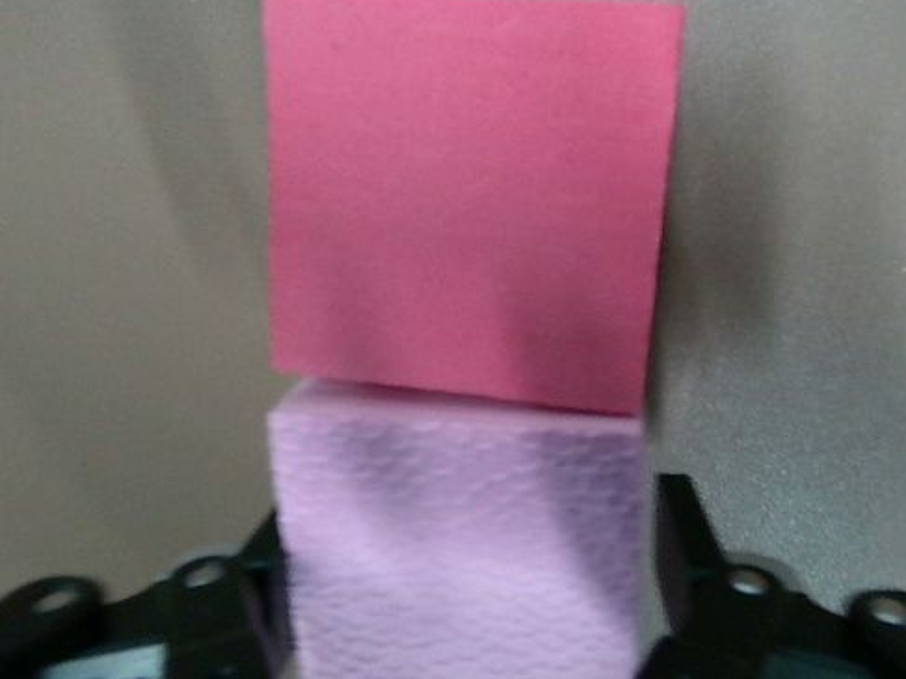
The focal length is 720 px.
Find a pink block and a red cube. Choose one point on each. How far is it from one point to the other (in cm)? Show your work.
Pink block: pixel (464, 544), depth: about 11.5 cm
Red cube: pixel (471, 209), depth: about 10.4 cm
Offset across the image: about 5.3 cm
Depth offset = 11.5 - 10.4 = 1.1 cm
Straight-line distance = sqrt(offset across the image^2 + depth offset^2) = sqrt(5.3^2 + 1.1^2) = 5.4 cm
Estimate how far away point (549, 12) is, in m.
0.098
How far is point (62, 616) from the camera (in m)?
0.099
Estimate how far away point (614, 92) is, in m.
0.098
